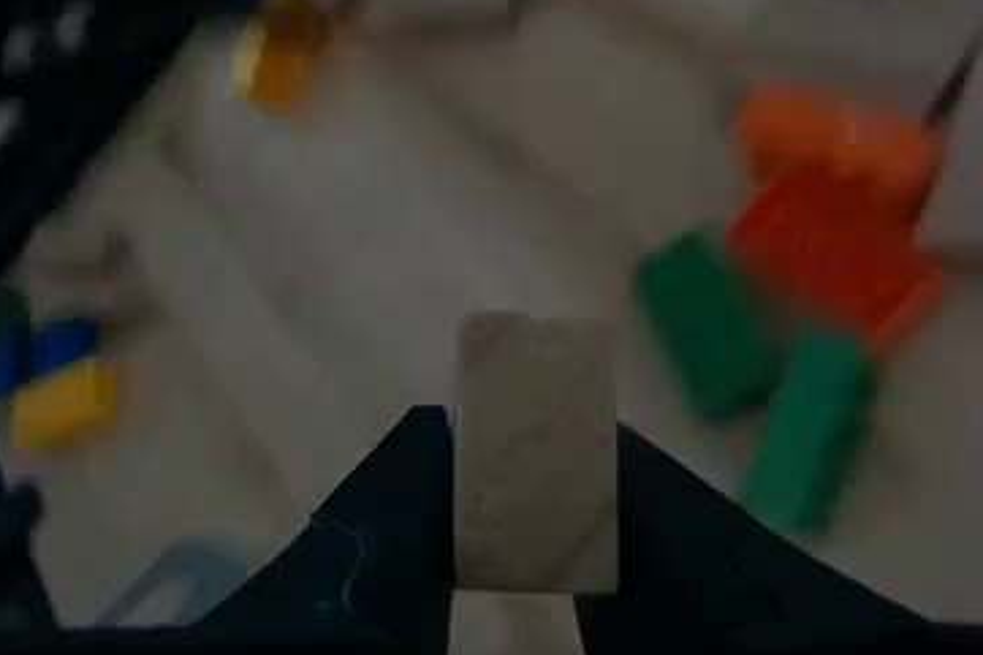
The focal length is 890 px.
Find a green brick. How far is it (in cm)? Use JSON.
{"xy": [696, 294], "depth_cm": 31.3}
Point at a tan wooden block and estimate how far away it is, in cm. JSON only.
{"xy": [539, 520], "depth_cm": 7.9}
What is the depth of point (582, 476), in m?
0.079
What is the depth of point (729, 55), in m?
0.361
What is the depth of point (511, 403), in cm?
8.0
